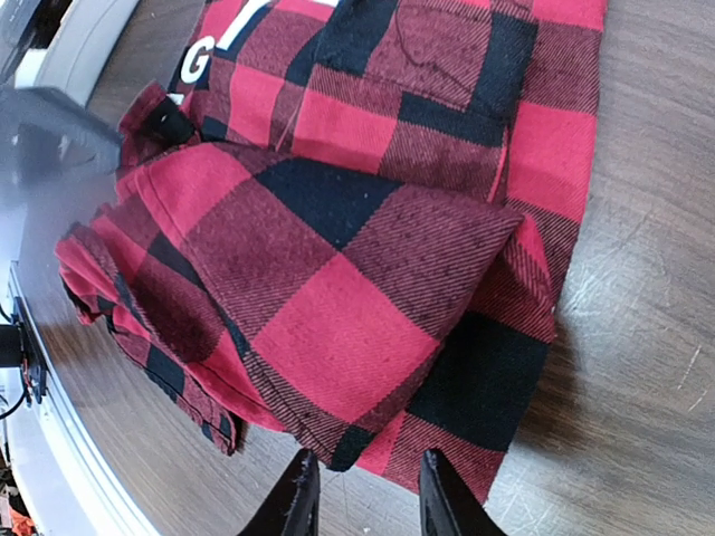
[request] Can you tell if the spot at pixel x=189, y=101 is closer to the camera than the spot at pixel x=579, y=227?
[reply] no
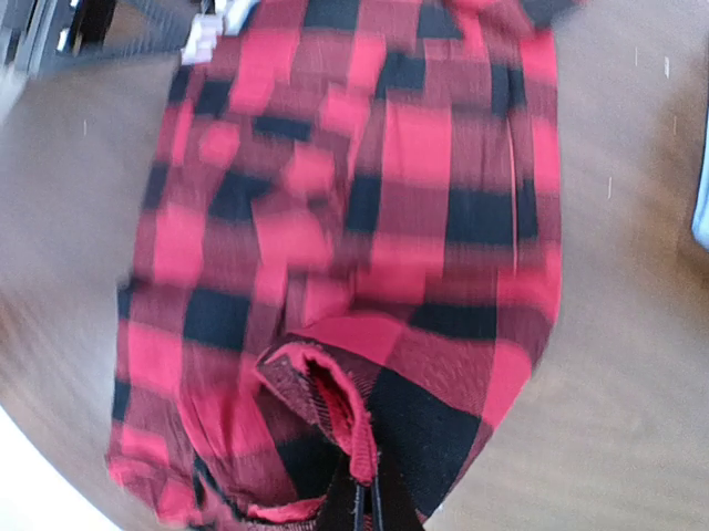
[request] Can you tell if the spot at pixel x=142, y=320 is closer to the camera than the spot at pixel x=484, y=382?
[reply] no
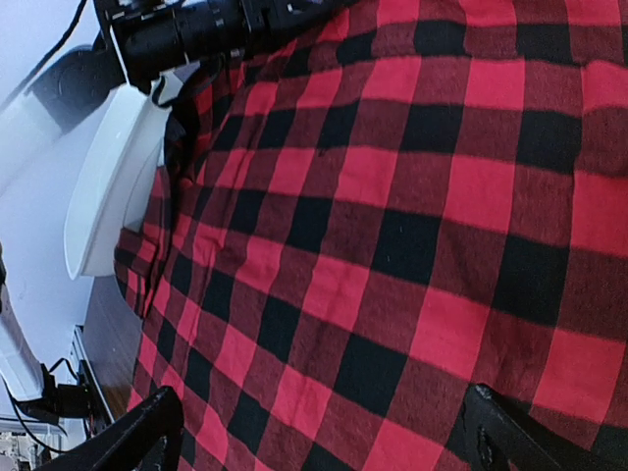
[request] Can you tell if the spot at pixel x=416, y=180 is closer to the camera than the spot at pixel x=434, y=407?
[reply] no
